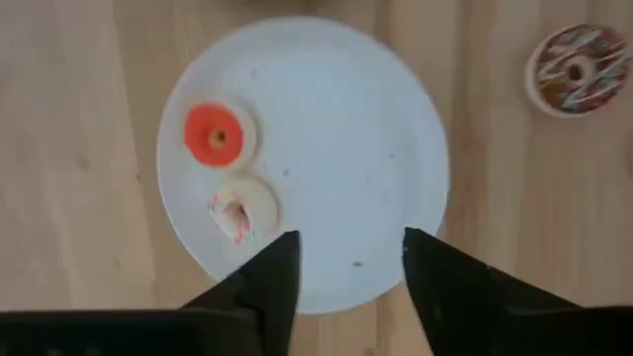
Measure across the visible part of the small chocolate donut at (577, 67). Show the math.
True size ≈ 4.8 cm
Opposite edges: (559, 31), (597, 108)
Size in the image = √((597 − 559)² + (108 − 31)²) = 86 px
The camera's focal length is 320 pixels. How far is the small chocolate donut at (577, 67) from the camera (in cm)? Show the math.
Depth = focal length × true size / size in the image = 320 × 4.8 / 86 = 17.9 cm
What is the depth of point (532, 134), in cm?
20.3
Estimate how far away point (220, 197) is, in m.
0.23
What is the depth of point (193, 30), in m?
0.23
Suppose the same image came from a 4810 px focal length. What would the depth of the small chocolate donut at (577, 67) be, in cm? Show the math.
Depth = focal length × true size / size in the image = 4810 × 4.8 / 86 = 268.5 cm
